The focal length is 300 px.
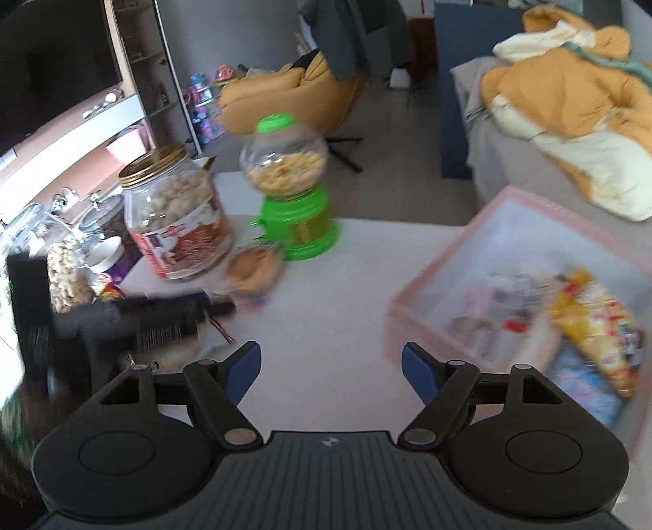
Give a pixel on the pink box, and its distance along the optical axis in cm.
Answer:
(428, 294), 21.6 cm

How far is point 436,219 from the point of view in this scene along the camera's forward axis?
1.224 metres

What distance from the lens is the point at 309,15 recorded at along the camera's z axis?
0.854 m

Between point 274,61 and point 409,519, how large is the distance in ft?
13.933

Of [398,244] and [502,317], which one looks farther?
[398,244]

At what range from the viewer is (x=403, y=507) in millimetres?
38

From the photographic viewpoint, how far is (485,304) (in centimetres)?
24.4

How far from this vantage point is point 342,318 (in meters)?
0.267

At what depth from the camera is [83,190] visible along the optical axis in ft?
4.727

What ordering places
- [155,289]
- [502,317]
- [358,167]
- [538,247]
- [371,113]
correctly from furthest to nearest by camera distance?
1. [371,113]
2. [358,167]
3. [155,289]
4. [538,247]
5. [502,317]

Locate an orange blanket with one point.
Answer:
(562, 89)

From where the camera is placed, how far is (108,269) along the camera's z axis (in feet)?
1.369

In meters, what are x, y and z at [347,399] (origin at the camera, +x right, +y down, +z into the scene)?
(0.012, 0.091, 0.212)

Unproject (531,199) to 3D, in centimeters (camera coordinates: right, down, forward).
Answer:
(20.1, -7.7, 24.8)

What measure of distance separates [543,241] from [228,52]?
11.665 feet

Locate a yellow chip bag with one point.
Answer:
(590, 321)

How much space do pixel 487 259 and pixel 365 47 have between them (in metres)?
1.108

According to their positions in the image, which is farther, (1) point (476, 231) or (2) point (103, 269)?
(2) point (103, 269)

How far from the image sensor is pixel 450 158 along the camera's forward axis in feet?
4.444

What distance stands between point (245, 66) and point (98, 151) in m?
2.153
